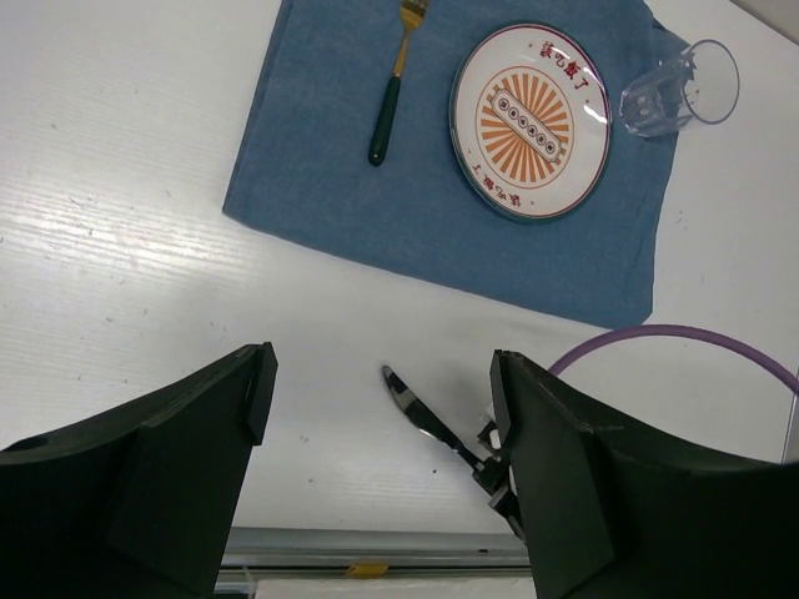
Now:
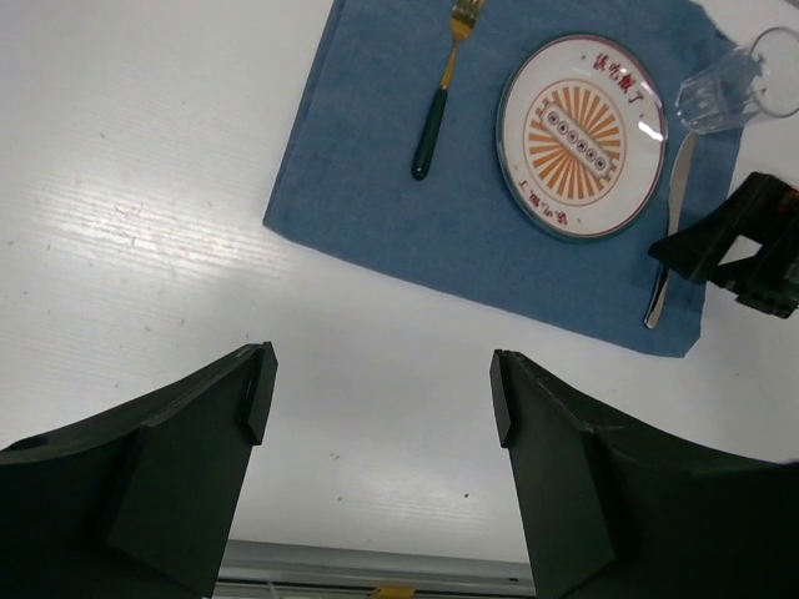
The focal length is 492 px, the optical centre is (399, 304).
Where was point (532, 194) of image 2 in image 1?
[486, 177]
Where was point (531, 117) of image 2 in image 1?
[482, 104]
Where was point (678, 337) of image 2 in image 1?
[632, 312]
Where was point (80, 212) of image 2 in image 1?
[33, 204]
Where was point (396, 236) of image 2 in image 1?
[355, 221]
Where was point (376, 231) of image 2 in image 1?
[335, 217]
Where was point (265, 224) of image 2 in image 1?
[224, 212]
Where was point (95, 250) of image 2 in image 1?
[51, 242]
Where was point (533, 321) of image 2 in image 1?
[492, 300]
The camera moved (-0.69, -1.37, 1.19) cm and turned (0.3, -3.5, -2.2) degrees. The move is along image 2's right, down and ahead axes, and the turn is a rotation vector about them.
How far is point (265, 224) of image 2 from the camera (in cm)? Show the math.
Same point in image 1: (224, 212)
Lens distortion: small
Without the rotation = (224, 212) rotated by (-0.3, 3.5, 2.2) degrees = (261, 210)
Shift in y = 210 − 224 = -14 px
Pixels from centre = 210 − 304 = -94 px
Depth = (focal length × move down − pixels from centre × move ahead) ÷ shift = (492 × (-1.37) − (-94) × 1.19) ÷ (-14) = (-674.04 − (-111.86)) ÷ (-14) = -562.18 ÷ (-14) = 40.2 cm
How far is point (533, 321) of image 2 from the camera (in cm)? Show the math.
Same point in image 1: (492, 300)
Lens distortion: small
Without the rotation = (492, 300) rotated by (-0.3, 3.5, 2.2) degrees = (524, 307)
Shift in y = 307 − 321 = -14 px
Pixels from centre = 307 − 304 = 3 px
Depth = (focal length × move down − pixels from centre × move ahead) ÷ shift = (492 × (-1.37) − 3 × 1.19) ÷ (-14) = (-674.04 − 3.57) ÷ (-14) = -677.61 ÷ (-14) = 48.4 cm
